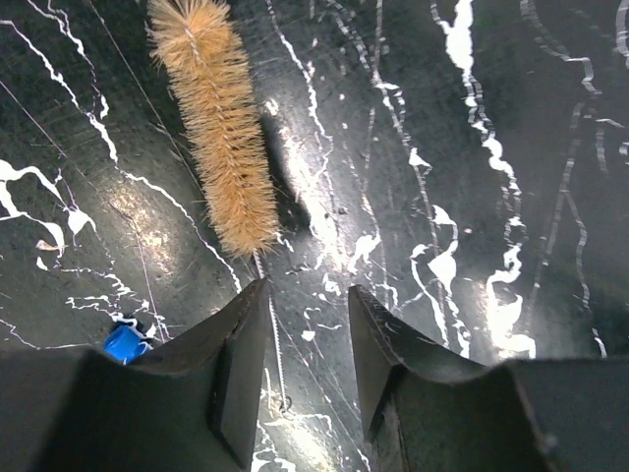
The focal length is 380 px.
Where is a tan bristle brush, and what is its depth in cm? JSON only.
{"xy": [198, 43], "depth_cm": 12.6}
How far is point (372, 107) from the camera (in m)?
0.162
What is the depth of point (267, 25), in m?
0.142
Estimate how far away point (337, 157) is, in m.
0.167
